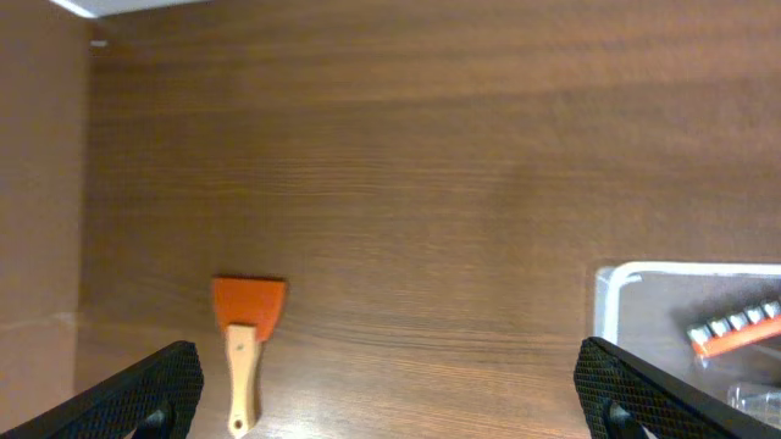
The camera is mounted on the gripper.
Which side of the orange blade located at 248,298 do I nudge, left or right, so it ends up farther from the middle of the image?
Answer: right
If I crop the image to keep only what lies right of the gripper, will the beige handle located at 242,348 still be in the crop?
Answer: no
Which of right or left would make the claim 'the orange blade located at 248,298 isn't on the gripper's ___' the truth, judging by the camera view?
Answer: right
